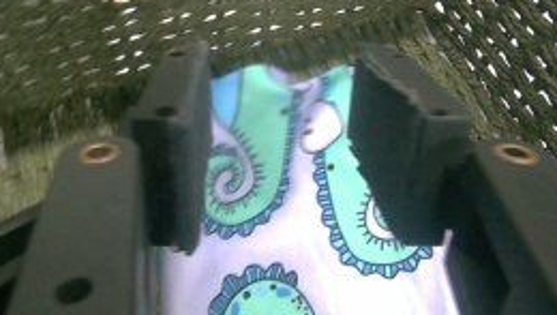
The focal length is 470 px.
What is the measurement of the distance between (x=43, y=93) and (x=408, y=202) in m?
0.174

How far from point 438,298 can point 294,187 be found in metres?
0.068

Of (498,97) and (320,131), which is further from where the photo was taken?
(498,97)

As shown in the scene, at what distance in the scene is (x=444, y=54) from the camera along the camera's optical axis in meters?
0.267

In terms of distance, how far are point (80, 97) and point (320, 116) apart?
0.113 metres

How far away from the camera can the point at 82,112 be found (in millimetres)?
213

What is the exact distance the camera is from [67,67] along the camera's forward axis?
19.2cm

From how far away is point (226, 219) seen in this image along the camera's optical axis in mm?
170

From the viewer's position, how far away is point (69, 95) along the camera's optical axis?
0.210m

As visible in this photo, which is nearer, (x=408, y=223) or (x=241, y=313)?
(x=408, y=223)

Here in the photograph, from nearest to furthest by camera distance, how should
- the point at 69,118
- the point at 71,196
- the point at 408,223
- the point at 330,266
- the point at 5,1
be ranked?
the point at 71,196 < the point at 408,223 < the point at 5,1 < the point at 330,266 < the point at 69,118

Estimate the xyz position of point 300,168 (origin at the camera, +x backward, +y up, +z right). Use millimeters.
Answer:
(-190, -4, 9)

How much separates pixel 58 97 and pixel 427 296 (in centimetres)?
17.9

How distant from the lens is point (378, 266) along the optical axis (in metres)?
0.189

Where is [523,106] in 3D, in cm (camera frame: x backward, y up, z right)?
(-23.3, 2.6, 12.0)

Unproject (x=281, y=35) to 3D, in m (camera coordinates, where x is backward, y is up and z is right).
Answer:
(-0.240, 0.064, 0.001)

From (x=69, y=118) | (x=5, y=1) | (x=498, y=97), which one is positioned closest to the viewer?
(x=5, y=1)

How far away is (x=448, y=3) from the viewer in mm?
255

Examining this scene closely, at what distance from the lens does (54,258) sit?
5.7 cm

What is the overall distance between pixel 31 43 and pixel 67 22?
17 millimetres

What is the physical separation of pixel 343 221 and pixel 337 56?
99 mm

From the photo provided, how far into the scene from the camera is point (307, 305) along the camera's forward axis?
0.590ft

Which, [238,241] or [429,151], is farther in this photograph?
[238,241]
